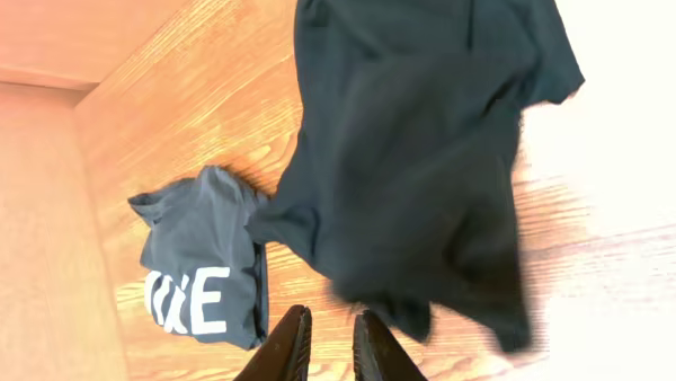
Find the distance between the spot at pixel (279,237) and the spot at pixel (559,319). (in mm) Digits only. 295
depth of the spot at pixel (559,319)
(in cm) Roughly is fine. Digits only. 31
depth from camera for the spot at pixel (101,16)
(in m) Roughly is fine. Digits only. 0.52
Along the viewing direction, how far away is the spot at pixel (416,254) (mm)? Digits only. 348
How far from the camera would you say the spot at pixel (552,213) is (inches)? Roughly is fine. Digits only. 12
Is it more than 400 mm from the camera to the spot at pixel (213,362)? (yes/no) yes
